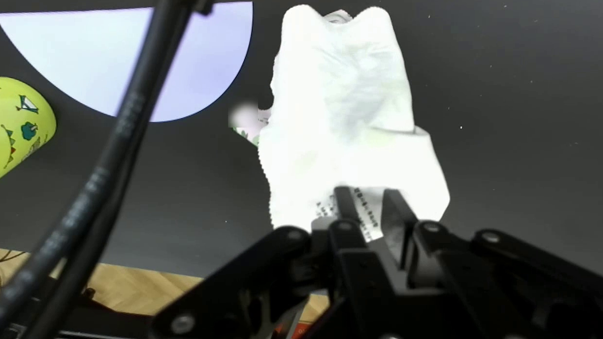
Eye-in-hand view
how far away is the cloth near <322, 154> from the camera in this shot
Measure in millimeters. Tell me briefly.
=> The distance between the lens and the cloth near <322, 154> is 181 millimeters.
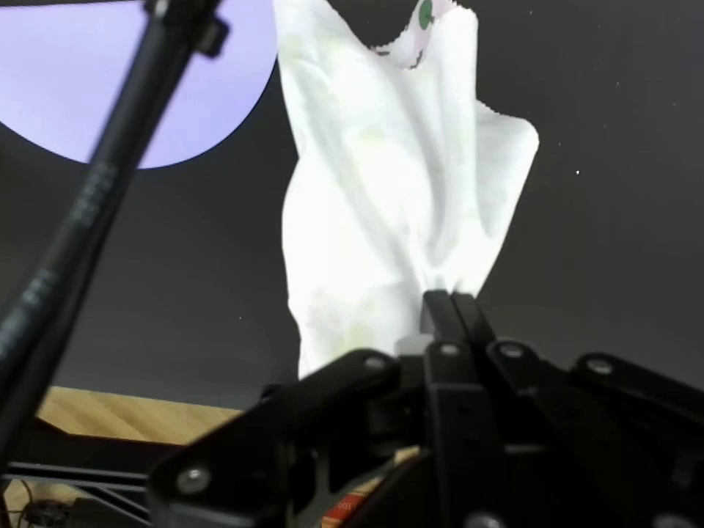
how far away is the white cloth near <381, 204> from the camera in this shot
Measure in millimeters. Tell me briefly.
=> The distance between the lens and the white cloth near <381, 204> is 180 millimeters.
